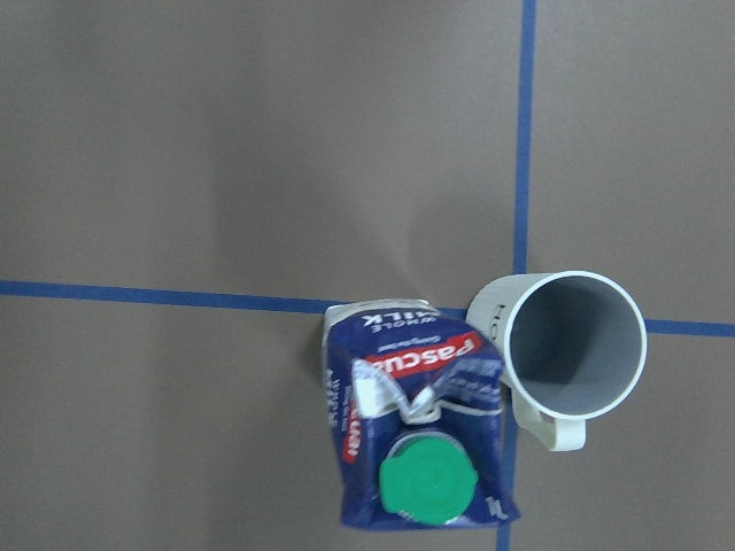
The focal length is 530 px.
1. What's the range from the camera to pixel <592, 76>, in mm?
Somewhere near 387 millimetres.
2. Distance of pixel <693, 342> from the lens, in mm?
Roughly 397 millimetres from the viewpoint.
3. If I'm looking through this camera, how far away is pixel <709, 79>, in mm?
About 392 millimetres.
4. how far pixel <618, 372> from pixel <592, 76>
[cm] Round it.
It's about 22 centimetres.
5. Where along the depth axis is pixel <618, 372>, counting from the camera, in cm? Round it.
Somewhere near 31 centimetres.
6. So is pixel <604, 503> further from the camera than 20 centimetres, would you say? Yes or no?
Yes.
